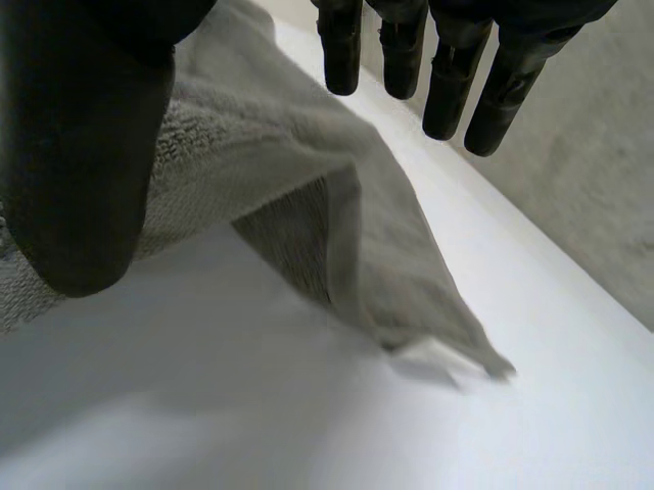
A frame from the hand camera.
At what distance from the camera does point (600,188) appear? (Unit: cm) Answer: about 58.6 centimetres
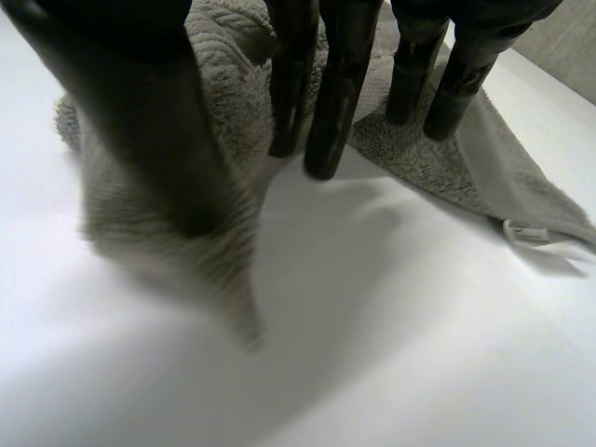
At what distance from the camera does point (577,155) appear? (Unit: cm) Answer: about 37.4 centimetres
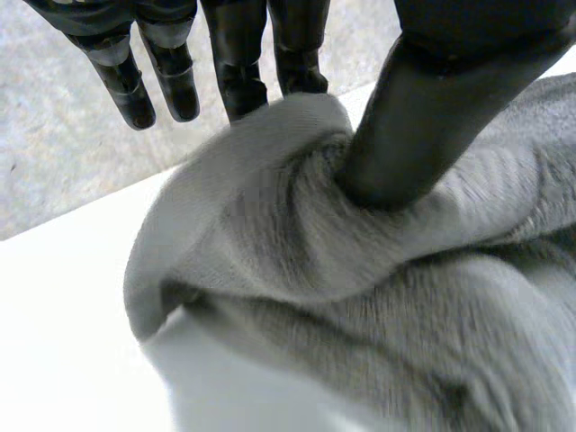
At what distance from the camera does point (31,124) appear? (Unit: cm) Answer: about 55.8 centimetres
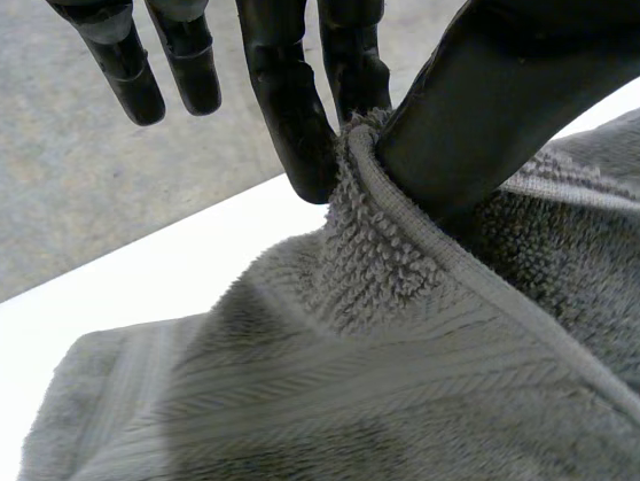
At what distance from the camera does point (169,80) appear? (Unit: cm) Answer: about 65.4 centimetres
